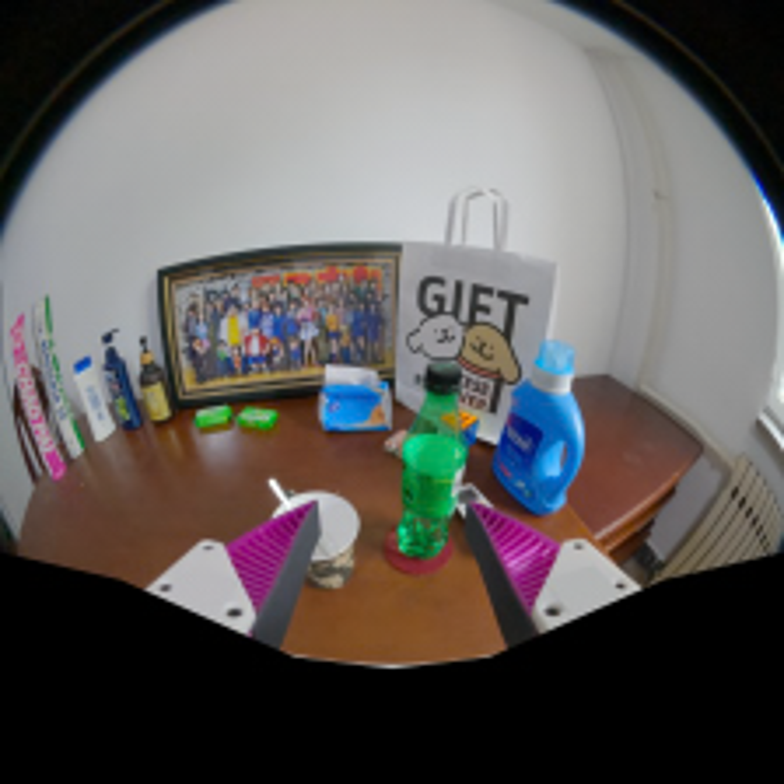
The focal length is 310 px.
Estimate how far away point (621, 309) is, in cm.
99.6
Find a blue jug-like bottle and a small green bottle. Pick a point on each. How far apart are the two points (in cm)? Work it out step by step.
Blue jug-like bottle: at (540, 449), depth ≈ 38.4 cm
Small green bottle: at (435, 446), depth ≈ 26.0 cm
Offset in the image plane ≈ 17.1 cm
Depth offset = 38.4 - 26.0 = 12.4 cm
Total distance = √(offset in the image plane² + depth offset²) = √(17.1² + 12.4²) = 21.1 cm
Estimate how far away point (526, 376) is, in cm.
47.1
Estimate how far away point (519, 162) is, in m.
0.660
